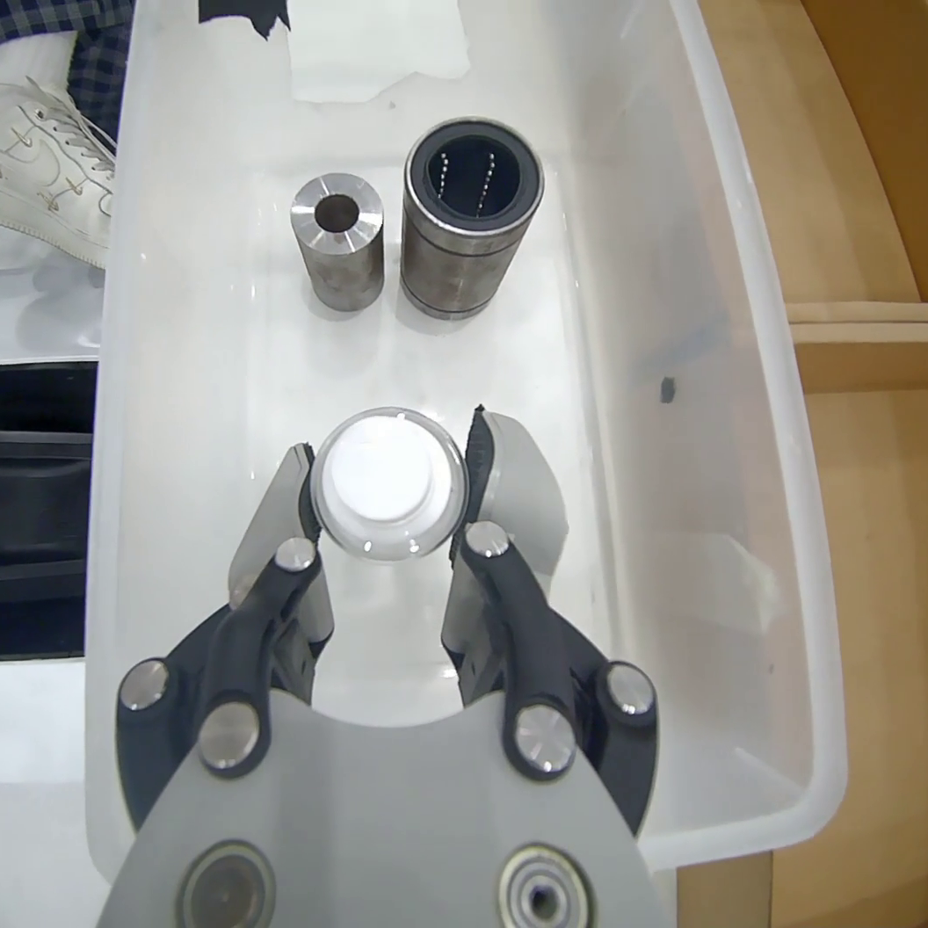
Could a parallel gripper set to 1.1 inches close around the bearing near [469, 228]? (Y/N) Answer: N
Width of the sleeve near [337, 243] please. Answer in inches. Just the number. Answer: 1.4
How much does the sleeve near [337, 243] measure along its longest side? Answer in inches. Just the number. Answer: 2.3
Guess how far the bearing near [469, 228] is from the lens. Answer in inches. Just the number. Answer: 5.8
